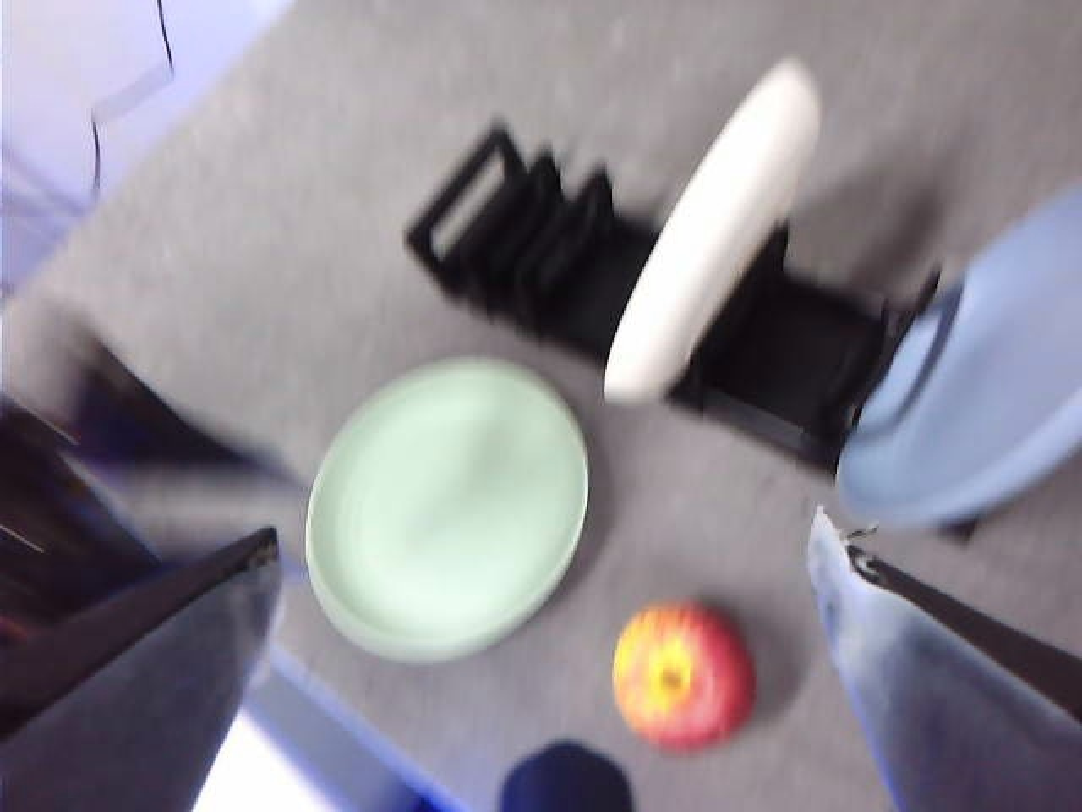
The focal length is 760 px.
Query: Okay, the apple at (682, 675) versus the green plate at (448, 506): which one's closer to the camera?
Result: apple
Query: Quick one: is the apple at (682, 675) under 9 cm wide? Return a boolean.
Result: true
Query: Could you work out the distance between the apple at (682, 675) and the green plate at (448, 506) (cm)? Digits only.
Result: 20.7
